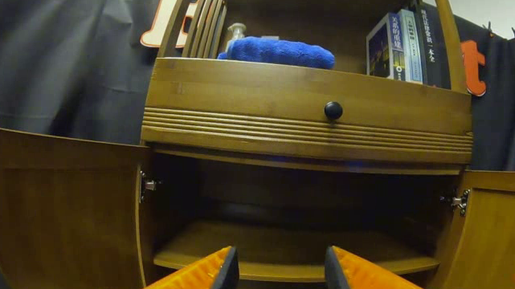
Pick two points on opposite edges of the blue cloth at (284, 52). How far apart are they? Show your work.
True span ≈ 17.1 cm
Opposite edges: (229, 47), (334, 57)
Span in pixels = √((334 − 229)² + (57 − 47)²) = 105 px
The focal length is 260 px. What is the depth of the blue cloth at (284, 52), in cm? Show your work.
Distance from the camera = focal length × true span ÷ span in pixels = 260 × 17.1 ÷ 105 = 42.3 cm
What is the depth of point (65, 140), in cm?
18.1
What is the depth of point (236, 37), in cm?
58.9
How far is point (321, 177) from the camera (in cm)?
65.5
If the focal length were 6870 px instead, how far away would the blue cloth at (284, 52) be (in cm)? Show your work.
Distance from the camera = focal length × true span ÷ span in pixels = 6870 × 17.1 ÷ 105 = 1118.8 cm
